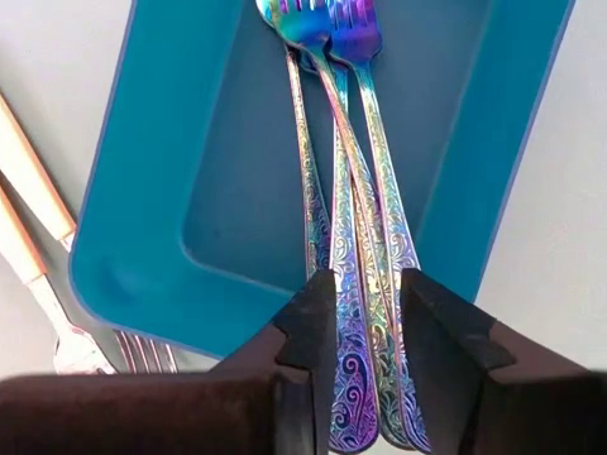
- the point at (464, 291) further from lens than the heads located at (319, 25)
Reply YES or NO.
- NO.
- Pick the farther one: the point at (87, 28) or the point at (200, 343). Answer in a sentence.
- It's the point at (87, 28).
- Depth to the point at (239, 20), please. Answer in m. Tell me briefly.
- Close to 0.188 metres.
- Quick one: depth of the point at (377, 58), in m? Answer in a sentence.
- I'd say 0.184 metres.
